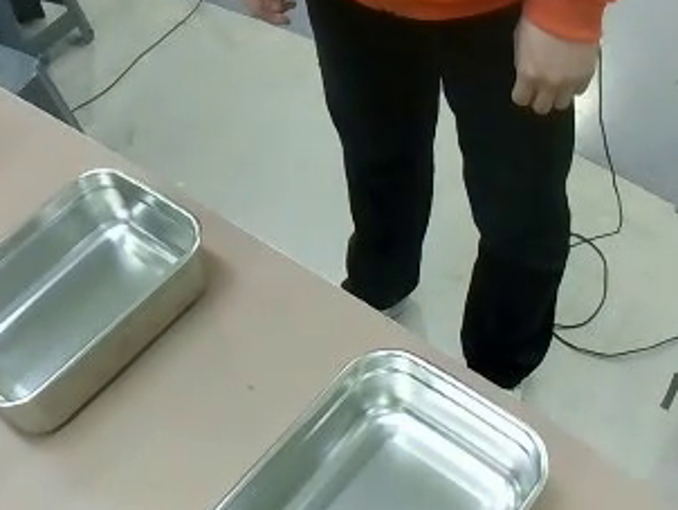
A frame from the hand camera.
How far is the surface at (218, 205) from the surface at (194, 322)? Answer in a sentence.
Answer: Taking depth into account, the surface at (218, 205) and the surface at (194, 322) are 53 inches apart.
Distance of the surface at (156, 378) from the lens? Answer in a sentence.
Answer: Looking through the camera, the surface at (156, 378) is about 20 inches away.
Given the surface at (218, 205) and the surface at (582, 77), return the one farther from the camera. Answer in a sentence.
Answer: Between the surface at (582, 77) and the surface at (218, 205), the one that lies farther from the camera is the surface at (218, 205).
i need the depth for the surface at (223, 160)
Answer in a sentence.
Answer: The surface at (223, 160) lies at roughly 77 inches from the camera.
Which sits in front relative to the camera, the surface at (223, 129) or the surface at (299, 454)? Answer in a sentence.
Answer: Weighing the surface at (223, 129) against the surface at (299, 454) for camera distance, the nearer is the surface at (299, 454).
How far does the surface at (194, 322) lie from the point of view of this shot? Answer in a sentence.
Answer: From where the picture was taken, the surface at (194, 322) is about 21 inches away.
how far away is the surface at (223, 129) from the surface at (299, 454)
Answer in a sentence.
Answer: The distance of the surface at (299, 454) from the surface at (223, 129) is about 66 inches.
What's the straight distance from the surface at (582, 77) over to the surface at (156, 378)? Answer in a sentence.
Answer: The segment joining the surface at (582, 77) and the surface at (156, 378) has a length of 21 inches.
